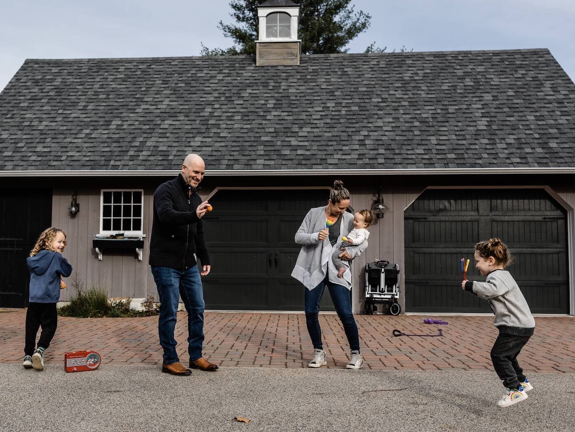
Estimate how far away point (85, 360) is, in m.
4.633
